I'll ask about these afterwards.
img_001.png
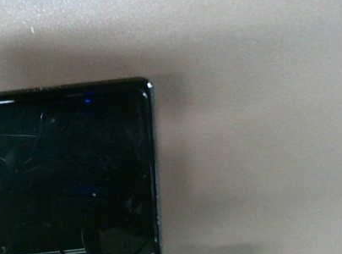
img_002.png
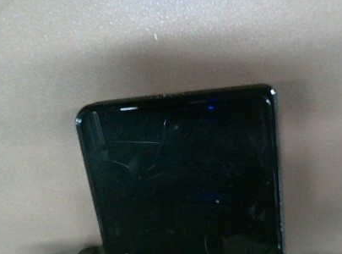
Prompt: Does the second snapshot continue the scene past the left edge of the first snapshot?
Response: Yes

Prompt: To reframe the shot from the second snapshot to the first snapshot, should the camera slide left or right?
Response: Right

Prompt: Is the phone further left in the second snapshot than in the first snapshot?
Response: No

